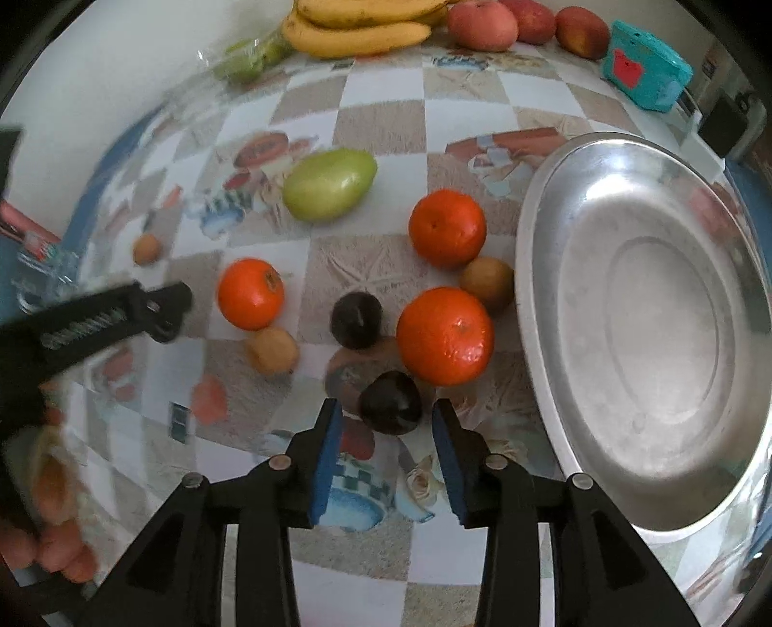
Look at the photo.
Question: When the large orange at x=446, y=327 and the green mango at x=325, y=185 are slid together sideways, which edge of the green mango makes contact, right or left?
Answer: right

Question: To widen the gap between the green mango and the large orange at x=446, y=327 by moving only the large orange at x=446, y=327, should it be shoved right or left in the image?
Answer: right

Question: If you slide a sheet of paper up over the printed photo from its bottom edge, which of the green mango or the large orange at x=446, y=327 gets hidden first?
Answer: the large orange

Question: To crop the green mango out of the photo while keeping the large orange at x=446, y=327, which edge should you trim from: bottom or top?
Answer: top

